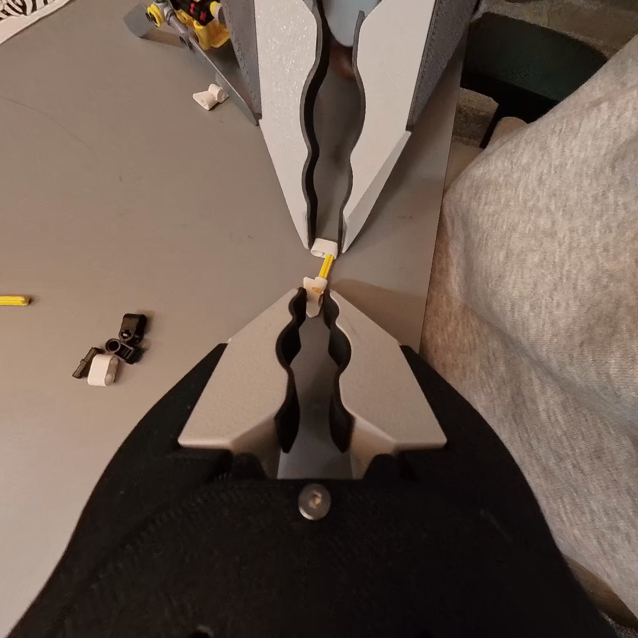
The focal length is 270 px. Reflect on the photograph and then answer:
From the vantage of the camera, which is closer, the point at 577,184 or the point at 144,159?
the point at 577,184

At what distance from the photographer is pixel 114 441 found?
131 millimetres

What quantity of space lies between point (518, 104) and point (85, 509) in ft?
1.499

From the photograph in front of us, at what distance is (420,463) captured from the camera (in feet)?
0.197

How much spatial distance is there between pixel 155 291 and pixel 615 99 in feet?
0.838

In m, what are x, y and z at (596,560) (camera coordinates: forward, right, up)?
(0.123, 0.127, -0.111)

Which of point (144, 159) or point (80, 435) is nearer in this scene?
point (80, 435)

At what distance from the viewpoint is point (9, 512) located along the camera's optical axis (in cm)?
12.1

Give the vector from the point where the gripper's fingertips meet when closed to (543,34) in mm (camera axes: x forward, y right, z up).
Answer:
(136, 243, 293)

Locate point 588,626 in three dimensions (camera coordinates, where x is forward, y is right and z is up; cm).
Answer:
(4.0, 4.0, -4.6)

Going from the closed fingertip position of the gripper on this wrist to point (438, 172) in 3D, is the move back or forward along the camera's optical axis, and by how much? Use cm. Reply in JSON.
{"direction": "forward", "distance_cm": 2.8}

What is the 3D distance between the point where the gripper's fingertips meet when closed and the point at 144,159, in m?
0.138

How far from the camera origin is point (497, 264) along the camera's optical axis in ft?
0.447

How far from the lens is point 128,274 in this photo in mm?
149

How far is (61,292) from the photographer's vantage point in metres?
0.145

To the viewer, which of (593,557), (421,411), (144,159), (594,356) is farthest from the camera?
(144,159)

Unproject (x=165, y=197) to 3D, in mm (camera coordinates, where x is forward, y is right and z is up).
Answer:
(162, -92, 73)

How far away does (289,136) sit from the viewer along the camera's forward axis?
12.1 centimetres

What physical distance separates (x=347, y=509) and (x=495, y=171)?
0.186 metres

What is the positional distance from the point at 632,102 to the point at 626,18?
89.49 inches

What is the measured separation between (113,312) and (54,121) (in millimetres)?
133

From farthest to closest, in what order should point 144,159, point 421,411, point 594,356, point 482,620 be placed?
point 144,159
point 594,356
point 421,411
point 482,620

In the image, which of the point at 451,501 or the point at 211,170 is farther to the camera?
the point at 211,170

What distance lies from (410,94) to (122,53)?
207mm

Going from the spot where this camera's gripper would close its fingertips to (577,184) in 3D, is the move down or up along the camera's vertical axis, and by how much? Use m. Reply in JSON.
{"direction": "up", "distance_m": 0.052}

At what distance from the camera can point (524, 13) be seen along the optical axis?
51.83 inches

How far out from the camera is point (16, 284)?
0.471ft
